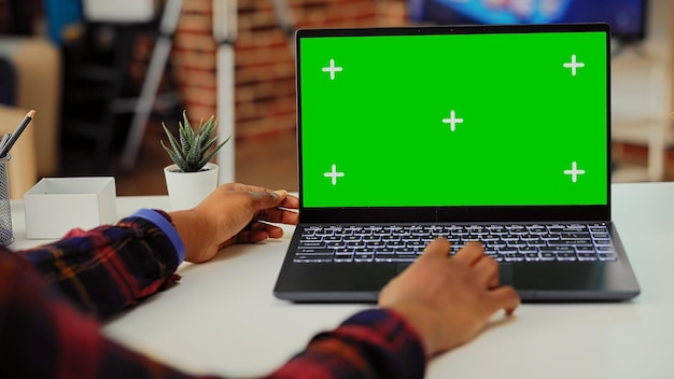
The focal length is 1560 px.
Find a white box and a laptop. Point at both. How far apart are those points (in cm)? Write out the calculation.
White box: pixel (69, 206), depth ≈ 160.9 cm
Laptop: pixel (454, 159), depth ≈ 157.0 cm
Difference across the image ≈ 39.8 cm
Depth difference = 160.9 − 157.0 = 3.9 cm
Total distance = √(difference across the image² + depth difference²) = √(39.8² + 3.9²) = 40.0 cm
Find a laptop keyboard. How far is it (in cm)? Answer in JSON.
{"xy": [459, 236], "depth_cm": 151.5}
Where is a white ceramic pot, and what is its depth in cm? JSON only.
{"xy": [190, 185], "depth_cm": 164.1}
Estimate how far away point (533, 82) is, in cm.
155.8
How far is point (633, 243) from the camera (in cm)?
155.4
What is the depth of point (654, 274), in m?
1.46
